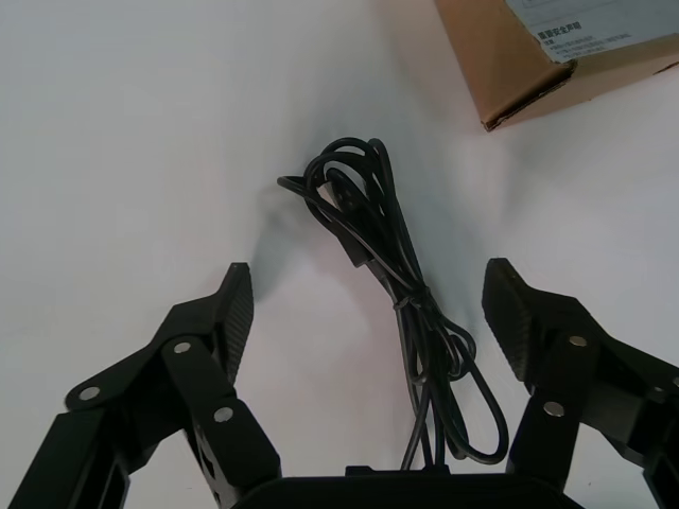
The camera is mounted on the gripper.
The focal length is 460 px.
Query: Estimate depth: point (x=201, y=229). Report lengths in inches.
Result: 6.5 in
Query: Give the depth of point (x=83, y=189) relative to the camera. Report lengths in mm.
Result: 156 mm
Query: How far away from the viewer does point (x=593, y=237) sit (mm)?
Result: 209 mm
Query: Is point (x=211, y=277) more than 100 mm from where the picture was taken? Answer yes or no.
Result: Yes
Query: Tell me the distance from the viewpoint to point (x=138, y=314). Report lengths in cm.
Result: 15.6 cm
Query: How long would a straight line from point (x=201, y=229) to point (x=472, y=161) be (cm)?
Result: 11.5 cm
